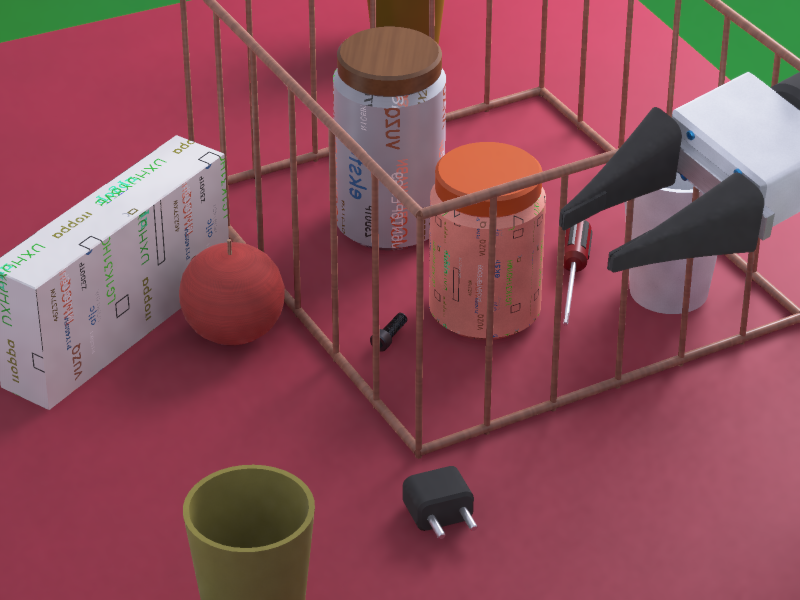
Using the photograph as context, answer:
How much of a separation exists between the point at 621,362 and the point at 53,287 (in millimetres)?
339

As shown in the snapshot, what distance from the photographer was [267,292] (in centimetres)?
139.2

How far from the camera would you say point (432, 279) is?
142.1 cm

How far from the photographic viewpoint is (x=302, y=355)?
4.637 feet

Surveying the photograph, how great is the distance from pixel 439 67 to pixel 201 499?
15.48 inches

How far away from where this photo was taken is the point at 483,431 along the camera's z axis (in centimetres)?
134.7

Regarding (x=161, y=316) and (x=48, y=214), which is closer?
(x=161, y=316)

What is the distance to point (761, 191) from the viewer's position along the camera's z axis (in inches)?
43.33

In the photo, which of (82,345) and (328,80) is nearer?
(82,345)

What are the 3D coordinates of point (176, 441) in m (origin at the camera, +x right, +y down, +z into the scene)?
(-0.131, 0.083, 1.347)

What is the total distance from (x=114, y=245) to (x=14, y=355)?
3.45 inches

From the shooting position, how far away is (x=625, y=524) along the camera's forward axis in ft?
4.227

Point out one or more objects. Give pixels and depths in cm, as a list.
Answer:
- plug [439,499]: 127.3 cm

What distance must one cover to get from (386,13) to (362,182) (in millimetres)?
247

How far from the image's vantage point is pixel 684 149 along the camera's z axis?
3.699 feet

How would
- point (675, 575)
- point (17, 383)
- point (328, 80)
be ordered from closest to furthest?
point (675, 575), point (17, 383), point (328, 80)

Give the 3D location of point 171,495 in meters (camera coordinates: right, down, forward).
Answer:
(-0.130, 0.111, 1.308)

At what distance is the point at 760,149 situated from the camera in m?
1.113
